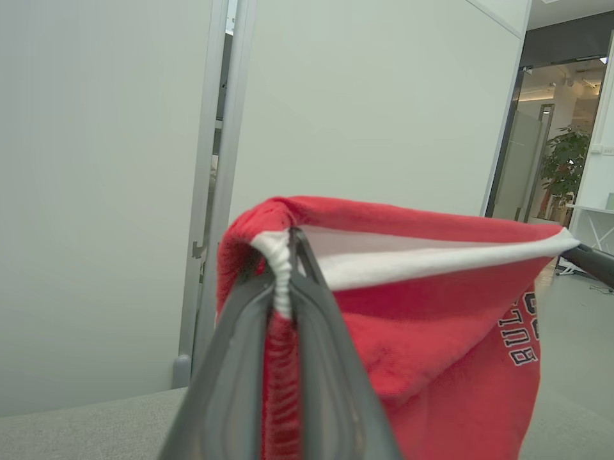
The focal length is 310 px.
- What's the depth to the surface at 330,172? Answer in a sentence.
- I'd say 78.6 cm.
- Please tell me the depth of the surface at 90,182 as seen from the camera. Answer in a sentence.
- It's about 50.1 cm away.
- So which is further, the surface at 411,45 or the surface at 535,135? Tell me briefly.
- Farther: the surface at 535,135
